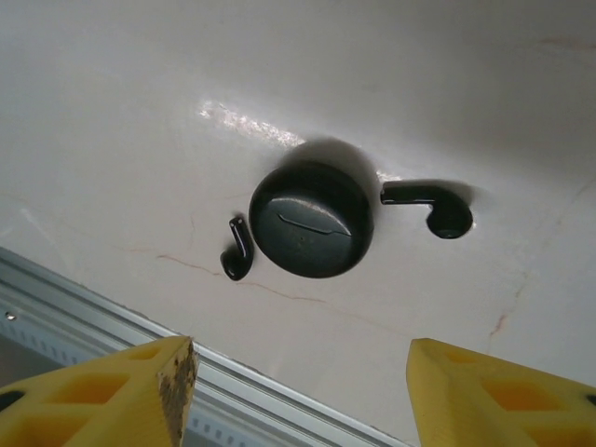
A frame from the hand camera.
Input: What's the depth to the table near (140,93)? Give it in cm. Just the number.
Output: 15
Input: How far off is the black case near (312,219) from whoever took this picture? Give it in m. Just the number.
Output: 0.13
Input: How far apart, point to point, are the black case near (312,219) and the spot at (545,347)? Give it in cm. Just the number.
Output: 12
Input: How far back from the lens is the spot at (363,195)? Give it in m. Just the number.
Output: 0.13
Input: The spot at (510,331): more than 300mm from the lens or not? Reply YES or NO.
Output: NO
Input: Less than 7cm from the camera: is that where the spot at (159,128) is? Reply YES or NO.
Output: NO
